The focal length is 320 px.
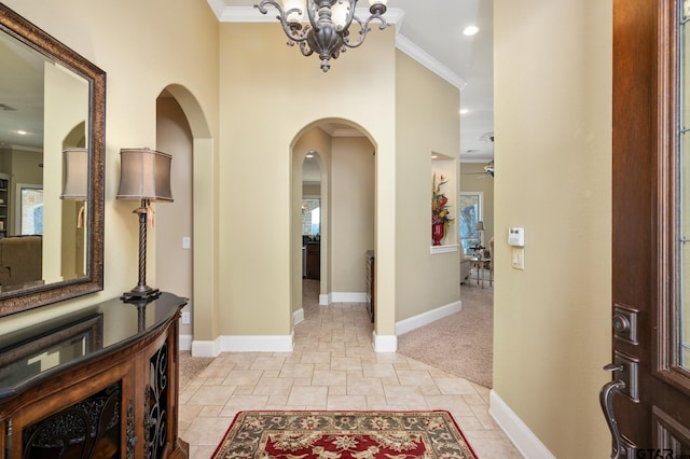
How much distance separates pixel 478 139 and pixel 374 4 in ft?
22.7

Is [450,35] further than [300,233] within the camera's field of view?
No

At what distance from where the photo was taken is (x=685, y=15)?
72cm

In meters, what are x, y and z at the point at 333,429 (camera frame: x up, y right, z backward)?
(-1.32, -0.07, -2.09)

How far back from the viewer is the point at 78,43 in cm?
156

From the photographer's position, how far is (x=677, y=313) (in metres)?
0.75

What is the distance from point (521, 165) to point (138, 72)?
2461 millimetres

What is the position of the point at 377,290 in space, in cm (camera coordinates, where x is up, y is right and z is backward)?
(-65, 35, -339)

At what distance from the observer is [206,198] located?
3.20 m

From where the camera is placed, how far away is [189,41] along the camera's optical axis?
8.84 feet

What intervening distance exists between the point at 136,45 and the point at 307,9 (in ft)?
3.62

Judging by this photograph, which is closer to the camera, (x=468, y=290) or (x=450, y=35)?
(x=450, y=35)

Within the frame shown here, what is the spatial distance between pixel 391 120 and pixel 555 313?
2.41m

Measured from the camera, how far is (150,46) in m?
2.14

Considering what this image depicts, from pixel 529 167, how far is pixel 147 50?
254 cm

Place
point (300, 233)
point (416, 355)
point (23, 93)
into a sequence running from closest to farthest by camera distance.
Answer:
1. point (23, 93)
2. point (416, 355)
3. point (300, 233)

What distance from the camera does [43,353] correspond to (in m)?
1.03

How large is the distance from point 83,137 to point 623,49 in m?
2.16

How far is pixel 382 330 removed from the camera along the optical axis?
3396 millimetres

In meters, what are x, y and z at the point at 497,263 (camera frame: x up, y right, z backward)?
(-0.24, 1.07, -2.22)

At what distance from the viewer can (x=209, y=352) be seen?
324 cm

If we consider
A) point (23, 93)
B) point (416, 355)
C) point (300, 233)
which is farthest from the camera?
point (300, 233)

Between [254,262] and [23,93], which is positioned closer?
[23,93]
